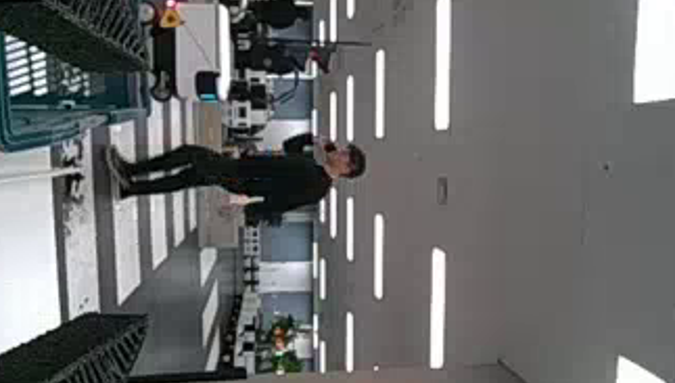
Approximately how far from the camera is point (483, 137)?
3569mm

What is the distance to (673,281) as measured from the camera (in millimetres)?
1918

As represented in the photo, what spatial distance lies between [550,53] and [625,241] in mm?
1201

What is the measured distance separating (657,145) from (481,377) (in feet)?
6.063

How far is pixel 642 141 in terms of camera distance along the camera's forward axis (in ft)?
6.794

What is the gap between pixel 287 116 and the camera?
11.148m

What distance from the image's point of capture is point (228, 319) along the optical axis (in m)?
10.452

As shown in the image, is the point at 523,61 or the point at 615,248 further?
the point at 523,61

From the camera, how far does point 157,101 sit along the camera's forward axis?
3.943 meters

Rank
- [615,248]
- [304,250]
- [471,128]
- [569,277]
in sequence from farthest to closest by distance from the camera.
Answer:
[304,250]
[471,128]
[569,277]
[615,248]

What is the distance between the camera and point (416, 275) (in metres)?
5.166

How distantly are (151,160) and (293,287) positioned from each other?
832.8cm

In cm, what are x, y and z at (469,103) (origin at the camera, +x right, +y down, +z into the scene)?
(109.0, -73.3, 383.9)

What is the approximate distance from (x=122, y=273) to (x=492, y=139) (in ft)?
9.370

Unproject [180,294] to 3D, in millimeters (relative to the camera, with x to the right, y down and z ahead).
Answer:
(-1810, 1182, 5124)

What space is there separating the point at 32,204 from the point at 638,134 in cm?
234.0

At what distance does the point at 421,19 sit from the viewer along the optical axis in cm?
497.0

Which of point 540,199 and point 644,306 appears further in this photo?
point 540,199

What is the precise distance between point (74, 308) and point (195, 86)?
1.921 m

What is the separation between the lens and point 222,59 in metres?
3.544

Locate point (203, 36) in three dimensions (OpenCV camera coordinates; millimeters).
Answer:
(-1051, -1214, 3495)

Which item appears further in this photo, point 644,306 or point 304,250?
point 304,250

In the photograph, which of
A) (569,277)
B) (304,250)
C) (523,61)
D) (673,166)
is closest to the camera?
(673,166)
